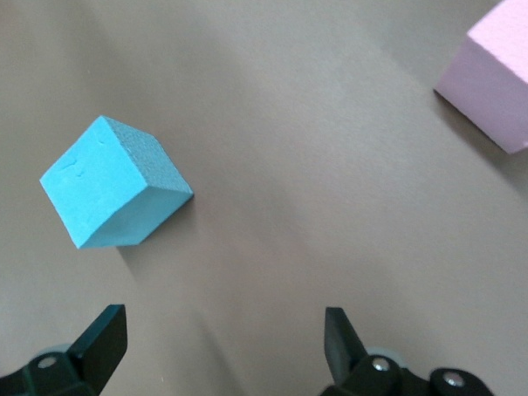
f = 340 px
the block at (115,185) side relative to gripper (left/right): left
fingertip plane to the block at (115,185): 48 millimeters
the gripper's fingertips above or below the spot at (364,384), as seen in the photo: above
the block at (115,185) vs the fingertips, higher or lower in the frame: higher
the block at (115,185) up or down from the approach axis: up
